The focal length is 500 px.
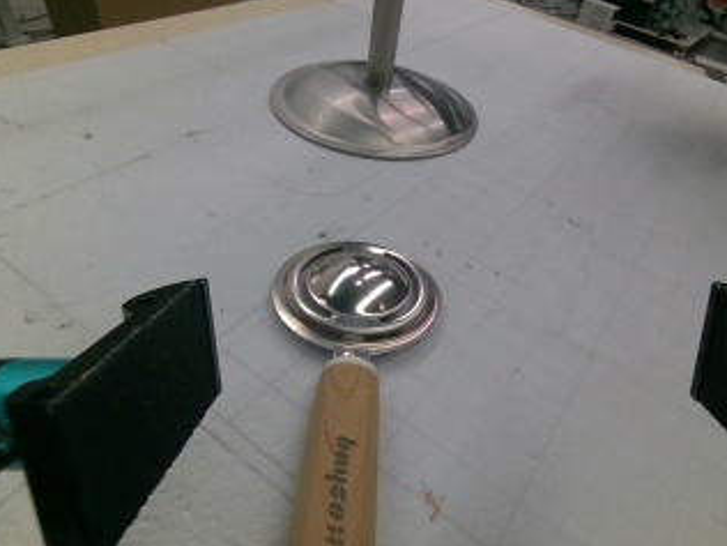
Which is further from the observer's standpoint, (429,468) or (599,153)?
(599,153)

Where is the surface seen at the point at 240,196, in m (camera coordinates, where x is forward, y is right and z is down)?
(0.271, -0.065, -0.040)

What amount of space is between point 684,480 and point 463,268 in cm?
12.8

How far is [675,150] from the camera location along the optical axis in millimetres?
370

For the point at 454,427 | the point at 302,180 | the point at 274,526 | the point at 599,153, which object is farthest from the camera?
the point at 599,153

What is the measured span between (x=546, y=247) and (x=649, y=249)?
0.215ft

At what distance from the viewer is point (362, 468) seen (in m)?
0.148

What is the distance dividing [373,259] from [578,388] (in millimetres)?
107

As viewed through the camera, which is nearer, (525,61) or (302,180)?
(302,180)

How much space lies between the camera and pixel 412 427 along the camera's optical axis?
18.3cm

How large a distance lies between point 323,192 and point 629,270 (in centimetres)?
17.3

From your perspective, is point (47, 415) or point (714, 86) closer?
point (47, 415)

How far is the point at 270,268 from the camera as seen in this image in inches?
9.25

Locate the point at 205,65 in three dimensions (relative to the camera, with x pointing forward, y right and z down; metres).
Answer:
(0.382, -0.117, -0.155)

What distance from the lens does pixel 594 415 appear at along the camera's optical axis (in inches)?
7.57

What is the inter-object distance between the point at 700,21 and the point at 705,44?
0.705 ft

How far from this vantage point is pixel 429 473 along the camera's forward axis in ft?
0.561

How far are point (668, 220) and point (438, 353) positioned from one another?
7.69 inches

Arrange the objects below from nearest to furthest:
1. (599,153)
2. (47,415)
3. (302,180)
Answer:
(47,415), (302,180), (599,153)

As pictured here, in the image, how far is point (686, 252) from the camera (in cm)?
27.7

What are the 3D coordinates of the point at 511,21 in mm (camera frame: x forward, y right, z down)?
(559, 171, -289)

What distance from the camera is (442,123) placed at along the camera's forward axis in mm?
349

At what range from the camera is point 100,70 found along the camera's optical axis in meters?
0.357
